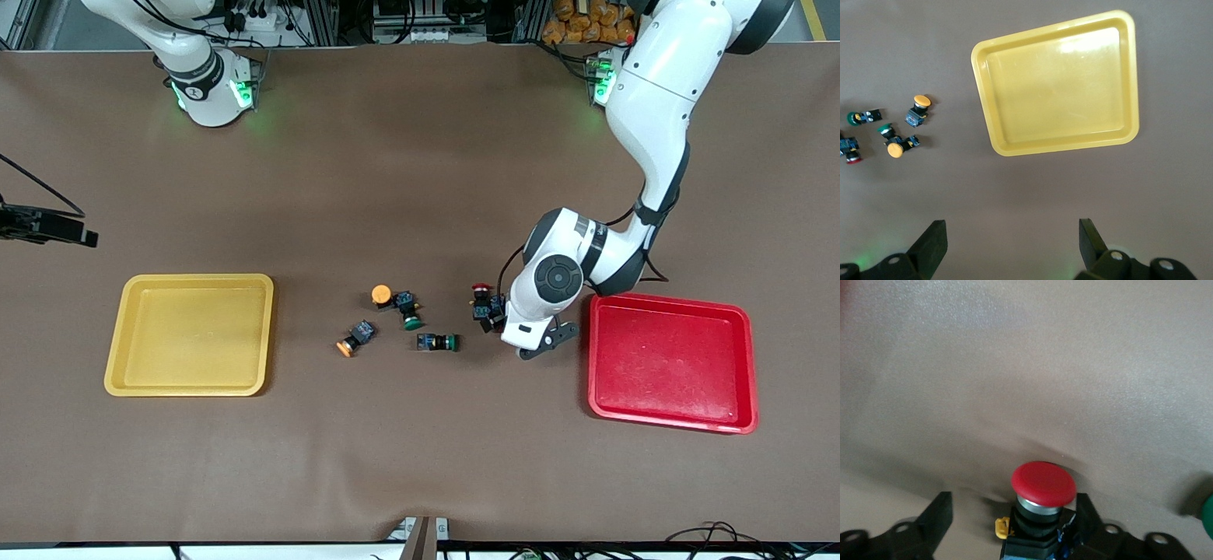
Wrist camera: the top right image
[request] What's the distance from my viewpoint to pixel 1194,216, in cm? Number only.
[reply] 53.6
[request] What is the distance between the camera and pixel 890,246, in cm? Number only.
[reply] 79.2
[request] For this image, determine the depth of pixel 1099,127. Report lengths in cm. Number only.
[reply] 51.4
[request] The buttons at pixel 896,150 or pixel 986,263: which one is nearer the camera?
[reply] buttons at pixel 896,150
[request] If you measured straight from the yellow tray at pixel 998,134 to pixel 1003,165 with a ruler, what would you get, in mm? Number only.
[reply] 89
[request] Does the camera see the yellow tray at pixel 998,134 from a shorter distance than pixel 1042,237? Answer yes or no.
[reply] Yes
